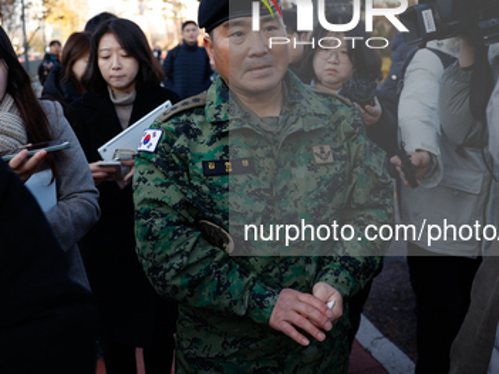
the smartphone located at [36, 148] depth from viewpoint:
1.44 m.
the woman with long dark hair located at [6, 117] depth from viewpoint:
1.45 m.
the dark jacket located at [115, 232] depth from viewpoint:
1.90 m.
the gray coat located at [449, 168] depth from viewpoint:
1.76 m.
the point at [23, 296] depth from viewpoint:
0.76 m.
